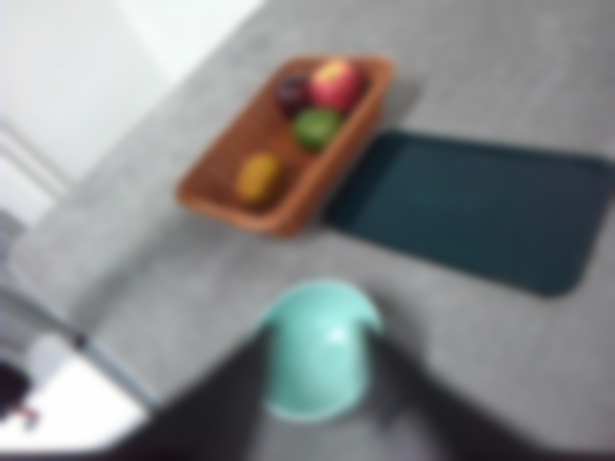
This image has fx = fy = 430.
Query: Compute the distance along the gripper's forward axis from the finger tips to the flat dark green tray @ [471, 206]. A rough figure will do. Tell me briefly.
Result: Roughly 32 cm.
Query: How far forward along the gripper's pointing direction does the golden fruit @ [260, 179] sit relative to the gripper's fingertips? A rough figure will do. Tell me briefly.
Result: Roughly 41 cm ahead of the tips.
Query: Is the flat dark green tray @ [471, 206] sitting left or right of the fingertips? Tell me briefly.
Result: For the flat dark green tray @ [471, 206], it's right.
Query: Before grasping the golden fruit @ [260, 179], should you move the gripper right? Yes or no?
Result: no
